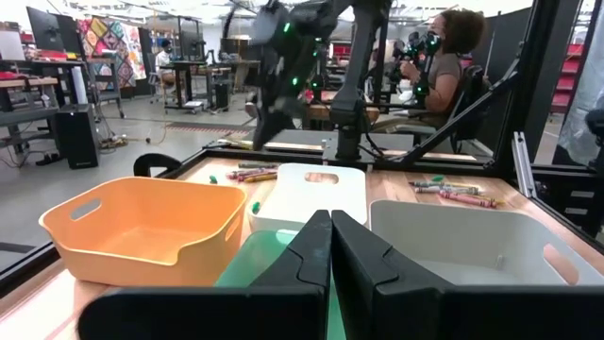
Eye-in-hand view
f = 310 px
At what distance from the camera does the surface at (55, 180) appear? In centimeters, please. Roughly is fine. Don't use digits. Two hundred seventy-four centimetres
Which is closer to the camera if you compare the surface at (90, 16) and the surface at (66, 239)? The surface at (66, 239)
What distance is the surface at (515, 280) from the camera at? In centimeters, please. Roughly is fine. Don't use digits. Thirty-eight centimetres
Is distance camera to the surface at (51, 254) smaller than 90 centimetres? Yep
